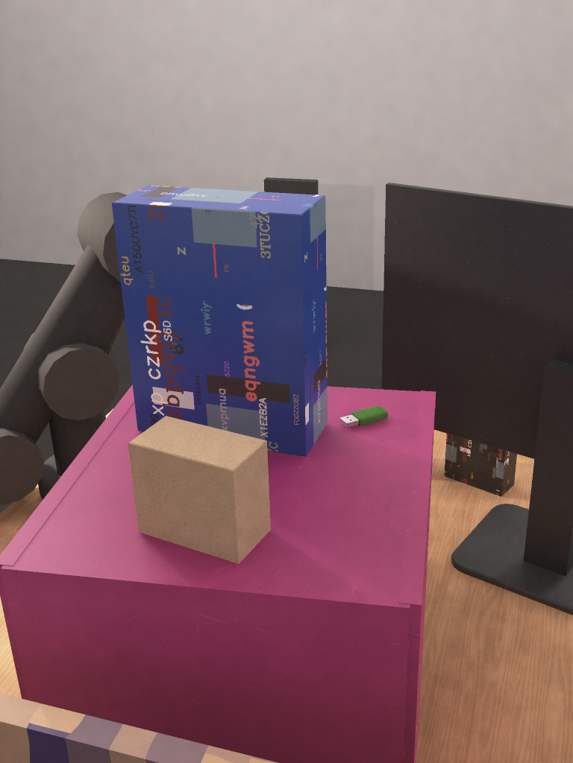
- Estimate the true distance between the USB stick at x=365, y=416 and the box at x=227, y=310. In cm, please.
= 16.4
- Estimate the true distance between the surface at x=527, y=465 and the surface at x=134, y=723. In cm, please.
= 85.2
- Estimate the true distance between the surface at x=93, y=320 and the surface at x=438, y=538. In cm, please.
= 54.7
